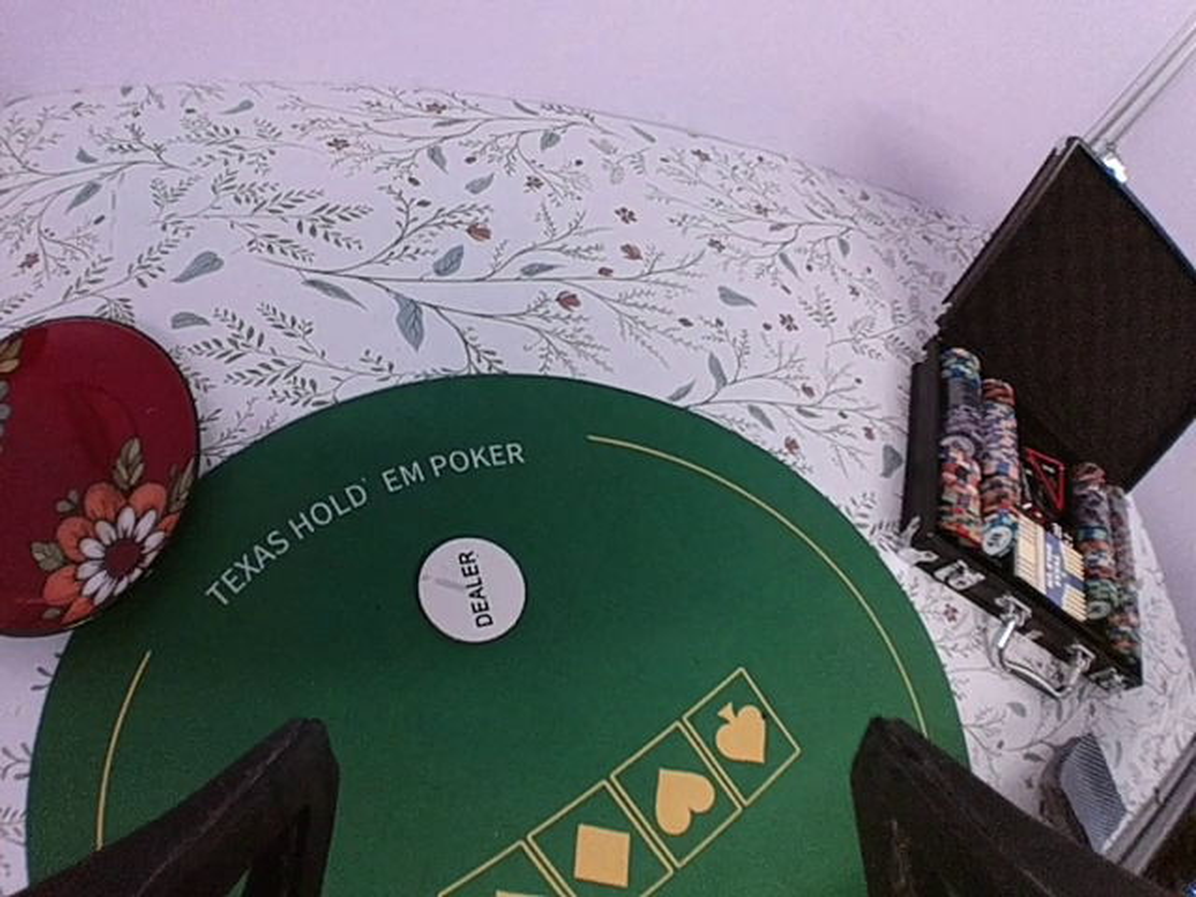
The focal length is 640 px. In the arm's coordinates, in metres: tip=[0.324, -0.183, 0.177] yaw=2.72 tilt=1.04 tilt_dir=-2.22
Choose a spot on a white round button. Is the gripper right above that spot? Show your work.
White round button: pixel (471, 583)
Where the gripper would land: (448, 775)
Error right in the picture ≈ 0.004 m
Error up in the picture ≈ 0.084 m
Picture right, in the arm's axes = (cos(yaw), sin(yaw)) = (cos(2.72), sin(2.72)) = (-0.912, 0.409)
Picture up, in the arm's axes = (-sin(yaw), cos(yaw)) = (-0.409, -0.912)
Move = error right × picture right + error up × picture up = 0.004 × (-0.912, 0.409) + 0.084 × (-0.409, -0.912) = (-0.038, -0.075) m
New position = tip + move = (0.324, -0.183) + (-0.038, -0.075) = (0.286, -0.258) m
Distance to move = √((-0.038)² + (-0.075)²) = 0.084 m
Lined up (within 0.02 m)? 0.084 ≥ 0.02, so no
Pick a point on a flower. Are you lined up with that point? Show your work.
Flower: pixel (114, 541)
Where the gripper would land: (448, 775)
Error right in the picture ≈ -0.156 m
Error up in the picture ≈ 0.072 m
Picture right, in the arm's axes = (cos(yaw), sin(yaw)) = (cos(2.72), sin(2.72)) = (-0.912, 0.409)
Picture up, in the arm's axes = (-sin(yaw), cos(yaw)) = (-0.409, -0.912)
Move = error right × picture right + error up × picture up = -0.156 × (-0.912, 0.409) + 0.072 × (-0.409, -0.912) = (0.113, -0.129) m
New position = tip + move = (0.324, -0.183) + (0.113, -0.129) = (0.437, -0.312) m
Distance to move = √(0.113² + (-0.129)²) = 0.171 m
Lined up (within 0.02 m)? 0.171 ≥ 0.02, so no
